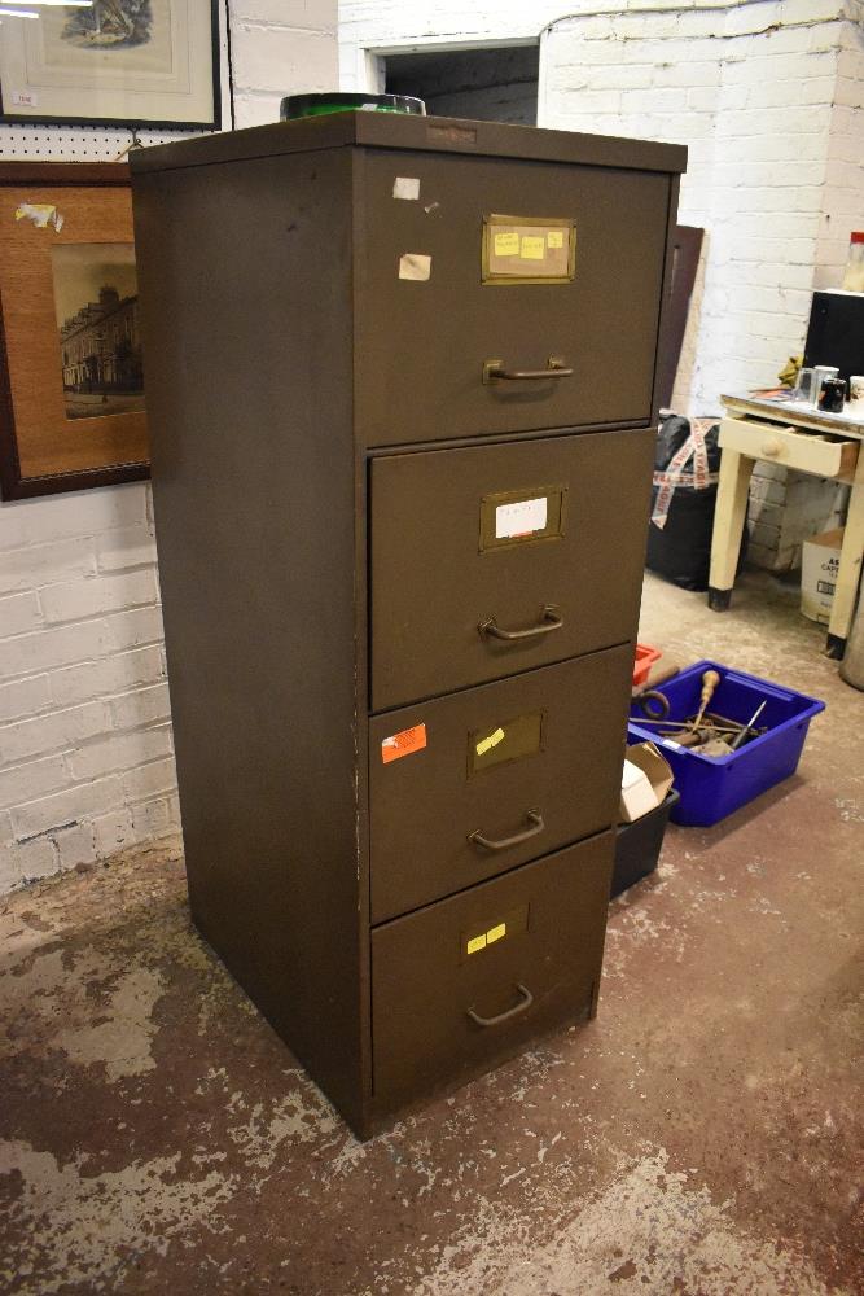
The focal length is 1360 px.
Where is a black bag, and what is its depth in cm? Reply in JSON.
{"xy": [684, 500], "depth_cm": 378.2}
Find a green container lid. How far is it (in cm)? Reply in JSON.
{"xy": [347, 105], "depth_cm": 179.6}
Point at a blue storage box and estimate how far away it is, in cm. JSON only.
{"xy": [741, 765], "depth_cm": 268.8}
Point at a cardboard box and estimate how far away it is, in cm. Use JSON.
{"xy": [820, 574], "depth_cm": 360.4}
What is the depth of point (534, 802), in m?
1.992
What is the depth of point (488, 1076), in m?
2.133
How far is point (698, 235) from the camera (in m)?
3.964
